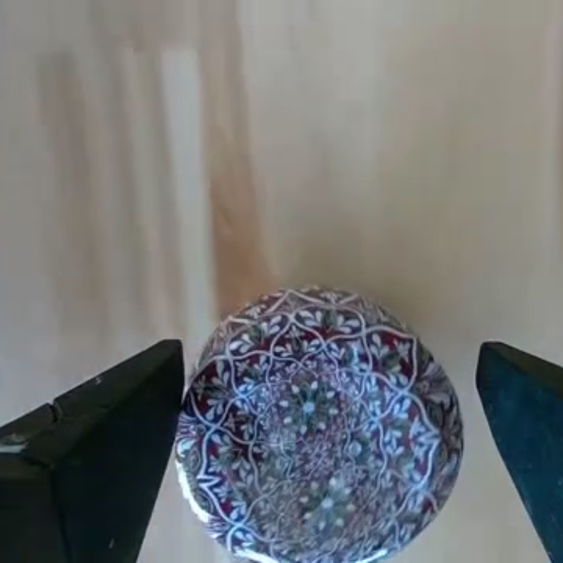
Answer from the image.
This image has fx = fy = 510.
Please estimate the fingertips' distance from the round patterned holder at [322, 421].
About 1.2 cm.

